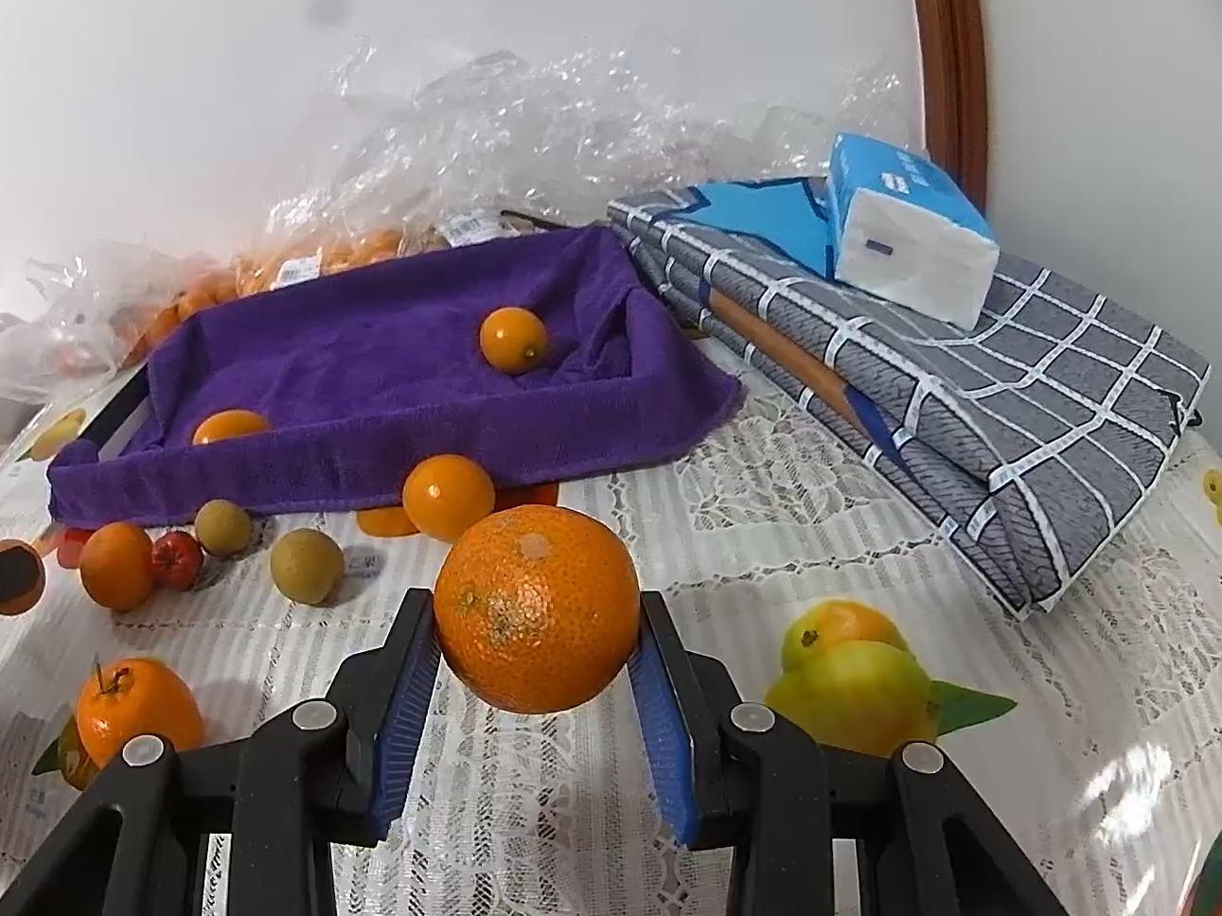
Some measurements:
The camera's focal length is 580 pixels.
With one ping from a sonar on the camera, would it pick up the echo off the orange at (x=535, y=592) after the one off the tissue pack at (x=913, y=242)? no
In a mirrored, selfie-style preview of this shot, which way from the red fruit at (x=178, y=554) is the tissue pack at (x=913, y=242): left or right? left
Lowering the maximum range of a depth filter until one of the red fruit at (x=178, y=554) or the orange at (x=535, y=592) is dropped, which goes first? the red fruit
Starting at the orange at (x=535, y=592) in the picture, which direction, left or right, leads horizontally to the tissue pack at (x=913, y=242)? right
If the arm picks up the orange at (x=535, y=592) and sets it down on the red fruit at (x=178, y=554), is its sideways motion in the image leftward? yes
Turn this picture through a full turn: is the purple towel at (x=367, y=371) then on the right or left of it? left
